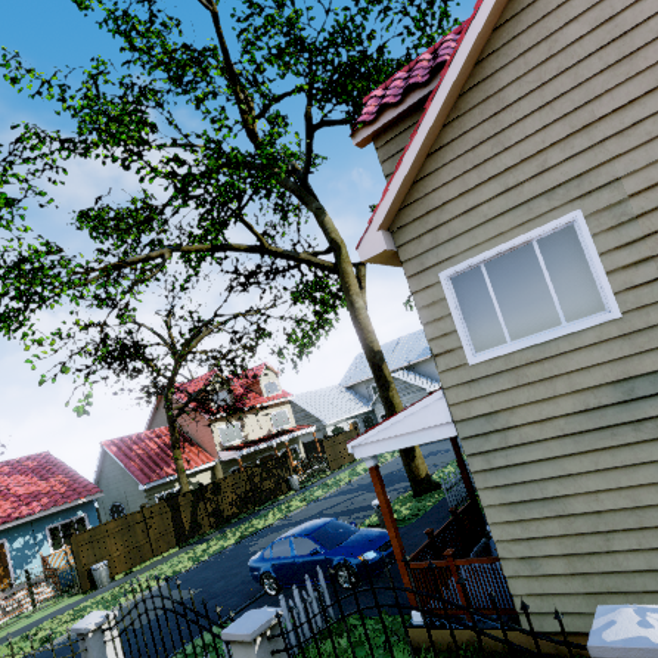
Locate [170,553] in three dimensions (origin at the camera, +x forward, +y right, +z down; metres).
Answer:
(23.09, -7.59, 10.96)

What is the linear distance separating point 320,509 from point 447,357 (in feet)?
58.8

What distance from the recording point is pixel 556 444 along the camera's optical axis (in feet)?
19.2

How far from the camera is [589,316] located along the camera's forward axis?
5608 millimetres

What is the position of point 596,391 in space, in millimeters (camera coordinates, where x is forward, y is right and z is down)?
(5565, 3312, 779)

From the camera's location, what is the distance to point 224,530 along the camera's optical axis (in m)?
24.6

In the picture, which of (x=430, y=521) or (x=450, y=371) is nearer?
(x=450, y=371)

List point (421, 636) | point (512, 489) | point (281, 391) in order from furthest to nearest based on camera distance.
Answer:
point (281, 391) > point (421, 636) > point (512, 489)

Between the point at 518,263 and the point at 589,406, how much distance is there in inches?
80.1

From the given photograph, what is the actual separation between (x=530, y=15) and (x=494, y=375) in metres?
4.59

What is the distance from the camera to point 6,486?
25840 millimetres

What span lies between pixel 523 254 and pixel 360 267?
14585 millimetres

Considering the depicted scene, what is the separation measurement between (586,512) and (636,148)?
4.43 m

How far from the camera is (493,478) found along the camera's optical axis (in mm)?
6395

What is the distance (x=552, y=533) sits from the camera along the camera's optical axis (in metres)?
5.93

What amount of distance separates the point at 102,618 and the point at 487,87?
8.74 m

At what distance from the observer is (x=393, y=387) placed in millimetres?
18701

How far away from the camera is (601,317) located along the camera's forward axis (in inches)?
217

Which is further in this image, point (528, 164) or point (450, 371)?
point (450, 371)

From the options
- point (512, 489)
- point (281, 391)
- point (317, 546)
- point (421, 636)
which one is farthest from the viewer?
point (281, 391)

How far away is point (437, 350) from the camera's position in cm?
684

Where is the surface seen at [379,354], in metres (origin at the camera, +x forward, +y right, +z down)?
(18.82, 2.11, 1.07)

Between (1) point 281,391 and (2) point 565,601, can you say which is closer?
(2) point 565,601
